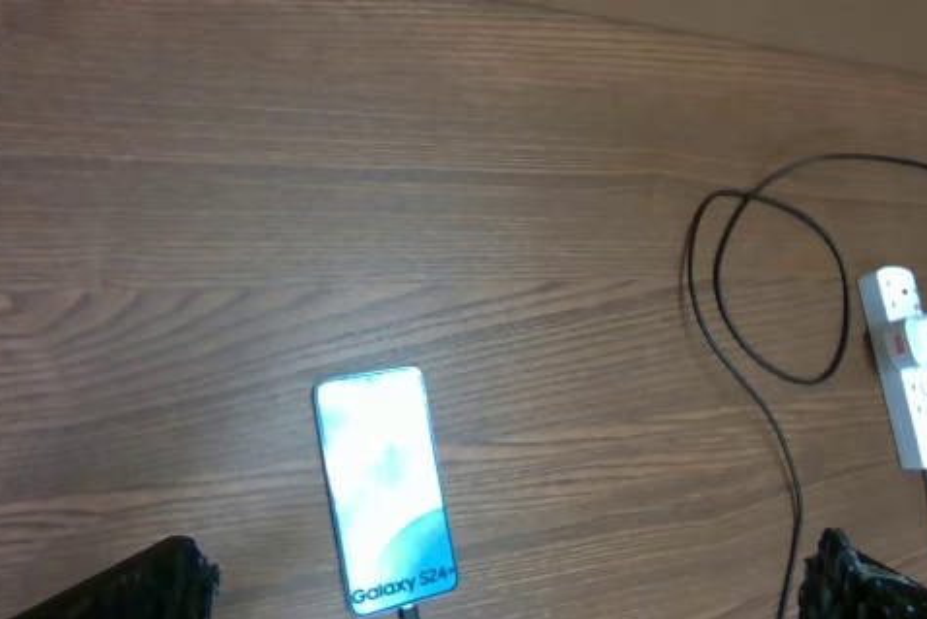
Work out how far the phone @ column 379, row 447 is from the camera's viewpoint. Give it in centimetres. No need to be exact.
Depth: 43 cm.
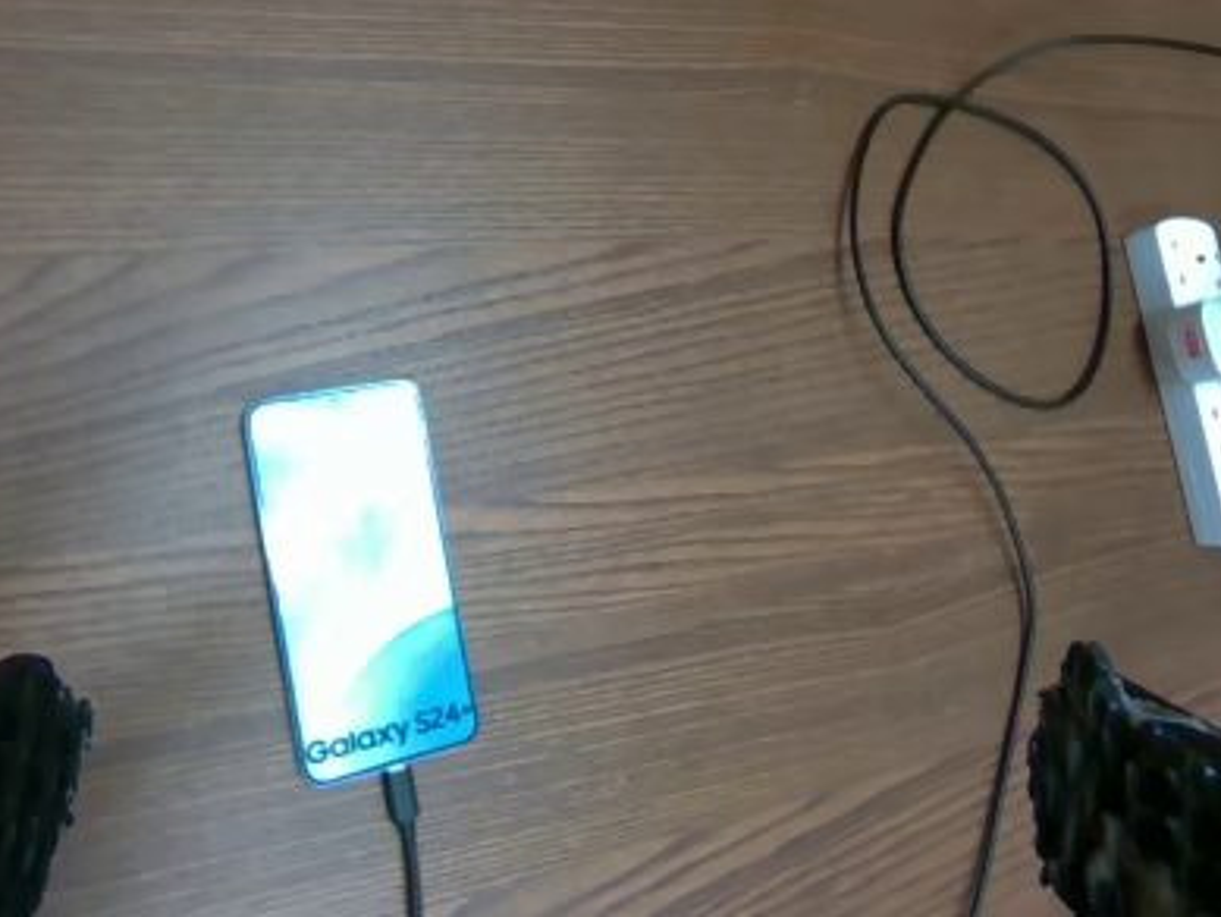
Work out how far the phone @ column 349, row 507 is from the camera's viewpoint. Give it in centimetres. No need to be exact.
Depth: 43 cm.
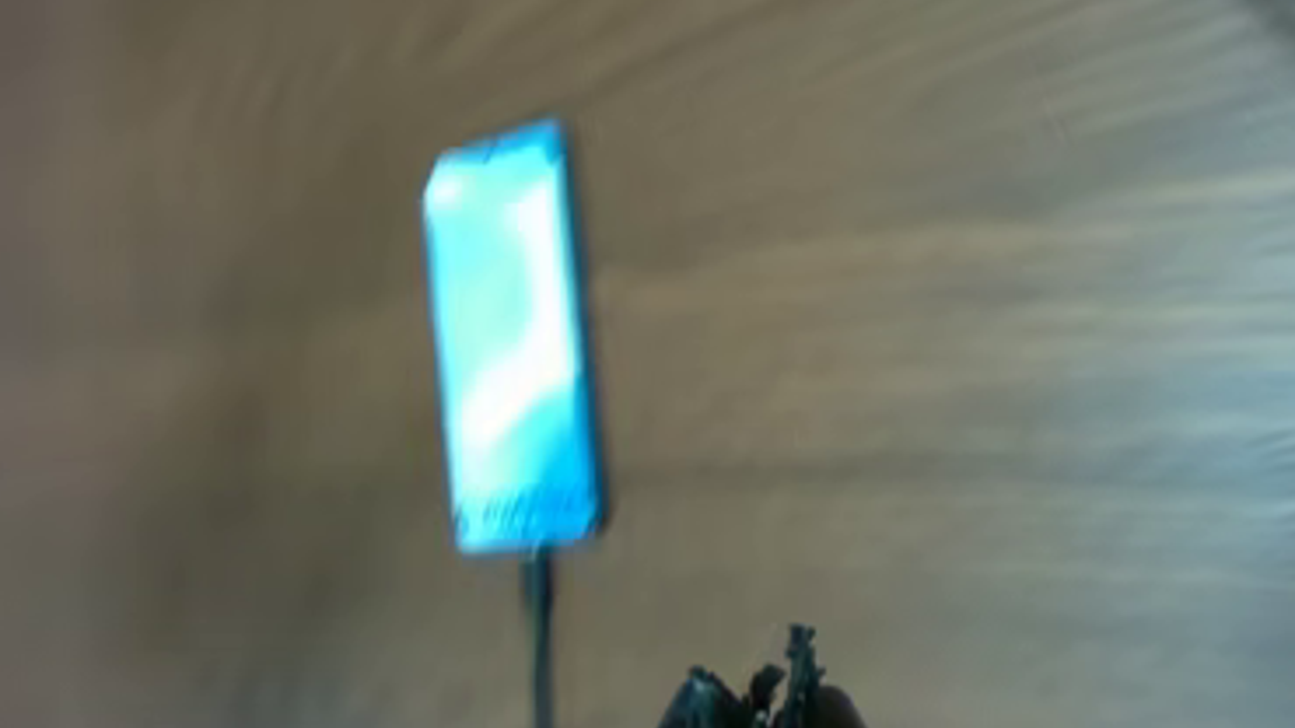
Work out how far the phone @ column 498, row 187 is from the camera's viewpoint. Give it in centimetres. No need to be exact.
Depth: 45 cm.
